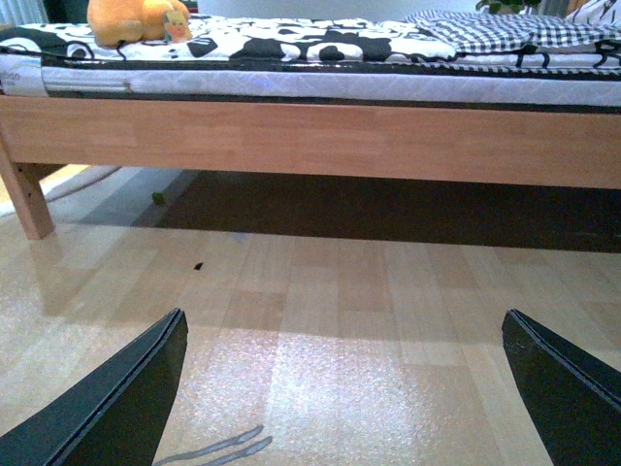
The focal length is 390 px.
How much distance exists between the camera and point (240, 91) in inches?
34.94

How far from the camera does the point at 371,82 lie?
86.1 cm

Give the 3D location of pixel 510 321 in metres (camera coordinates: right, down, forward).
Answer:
(0.051, 0.022, 0.098)

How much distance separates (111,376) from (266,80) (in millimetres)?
885

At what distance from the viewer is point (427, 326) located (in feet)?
2.84

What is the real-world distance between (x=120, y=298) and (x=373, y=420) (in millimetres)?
649

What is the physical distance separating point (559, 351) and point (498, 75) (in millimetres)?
935

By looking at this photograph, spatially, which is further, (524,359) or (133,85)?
(133,85)

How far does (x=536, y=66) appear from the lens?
85.0 cm

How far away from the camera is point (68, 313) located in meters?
0.88

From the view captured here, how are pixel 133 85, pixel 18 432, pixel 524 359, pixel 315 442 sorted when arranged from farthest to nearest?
pixel 133 85 > pixel 315 442 > pixel 524 359 > pixel 18 432

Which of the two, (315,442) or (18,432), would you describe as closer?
(18,432)

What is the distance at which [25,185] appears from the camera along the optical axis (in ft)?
3.52

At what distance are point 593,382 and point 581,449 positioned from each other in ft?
0.05

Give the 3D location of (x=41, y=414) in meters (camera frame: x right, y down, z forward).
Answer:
(-0.047, 0.031, 0.067)

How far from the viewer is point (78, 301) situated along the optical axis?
0.92m

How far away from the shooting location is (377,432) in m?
0.64

